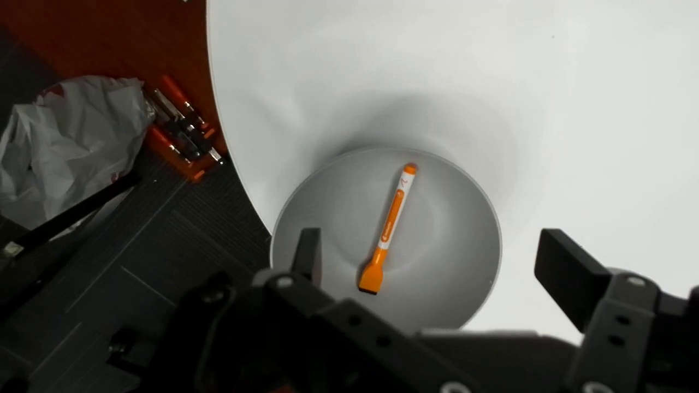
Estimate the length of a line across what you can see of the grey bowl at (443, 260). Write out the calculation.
True size ≈ 16.3 cm
Edges: (300, 185), (495, 280)
Size in the image = sqrt((495 - 300)^2 + (280 - 185)^2) = 217 px
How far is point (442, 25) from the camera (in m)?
0.307
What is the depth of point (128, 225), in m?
1.148
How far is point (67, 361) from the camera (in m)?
1.307
